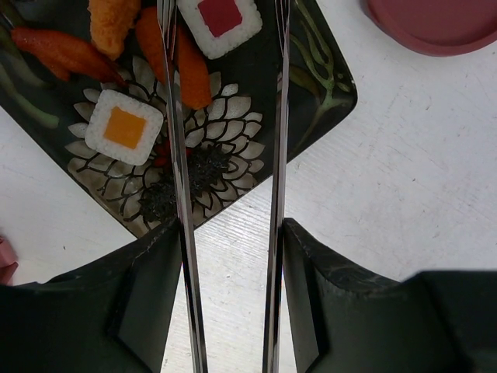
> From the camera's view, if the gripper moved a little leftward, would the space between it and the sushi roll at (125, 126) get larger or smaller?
smaller
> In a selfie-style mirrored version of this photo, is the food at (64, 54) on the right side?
yes
